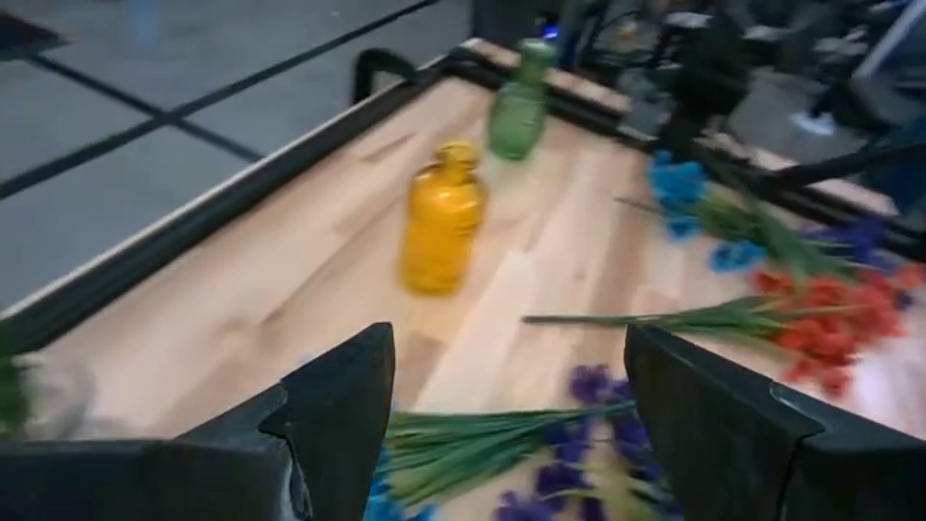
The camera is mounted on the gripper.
Laterally, the yellow vase lies away from the gripper tips by 25mm to the left.
With respect to the fingers, the black frame rail is located on the left.
The distance between the lens and the yellow vase is 351mm.
The black frame rail has a depth from the camera of 314mm.
